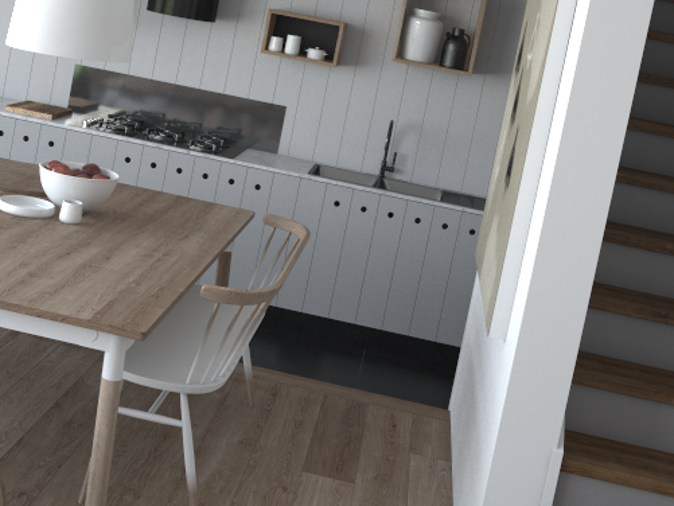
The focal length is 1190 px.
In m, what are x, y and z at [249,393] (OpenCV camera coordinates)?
(-0.37, 0.59, 5.14)

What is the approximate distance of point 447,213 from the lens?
6.64 meters

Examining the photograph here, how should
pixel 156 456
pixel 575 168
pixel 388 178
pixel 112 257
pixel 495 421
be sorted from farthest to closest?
pixel 388 178 > pixel 156 456 > pixel 112 257 > pixel 495 421 > pixel 575 168

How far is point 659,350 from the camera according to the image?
13.5 ft

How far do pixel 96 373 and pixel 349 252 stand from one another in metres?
1.98

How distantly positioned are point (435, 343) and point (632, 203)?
240cm

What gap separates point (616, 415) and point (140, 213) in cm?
205

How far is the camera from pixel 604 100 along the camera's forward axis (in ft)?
11.2

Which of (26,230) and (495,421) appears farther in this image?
(26,230)

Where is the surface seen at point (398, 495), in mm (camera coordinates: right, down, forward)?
(230, 888, 4589)

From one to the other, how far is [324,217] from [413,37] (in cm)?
116

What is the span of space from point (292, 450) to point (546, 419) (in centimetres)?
145

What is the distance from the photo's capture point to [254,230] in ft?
22.2

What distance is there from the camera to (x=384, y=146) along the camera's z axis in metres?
7.17

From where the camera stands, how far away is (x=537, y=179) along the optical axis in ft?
12.4

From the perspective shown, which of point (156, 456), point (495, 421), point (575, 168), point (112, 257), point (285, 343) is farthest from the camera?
point (285, 343)

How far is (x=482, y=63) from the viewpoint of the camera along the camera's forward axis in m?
7.02

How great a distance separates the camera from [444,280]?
672cm

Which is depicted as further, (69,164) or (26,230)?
(69,164)

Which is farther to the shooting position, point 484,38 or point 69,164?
point 484,38

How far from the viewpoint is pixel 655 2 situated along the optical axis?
548 centimetres

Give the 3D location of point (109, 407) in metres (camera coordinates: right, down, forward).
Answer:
(-0.65, 0.44, 3.49)

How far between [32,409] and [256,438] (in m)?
0.88
